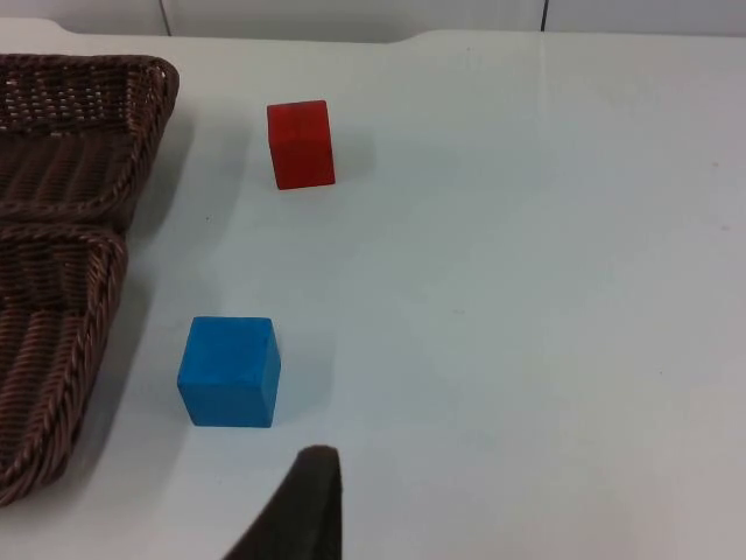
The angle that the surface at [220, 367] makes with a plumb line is 88°.
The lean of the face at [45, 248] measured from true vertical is 19°.
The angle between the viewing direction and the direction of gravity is 42°.
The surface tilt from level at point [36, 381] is 1°.
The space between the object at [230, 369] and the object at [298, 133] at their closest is 17 cm.
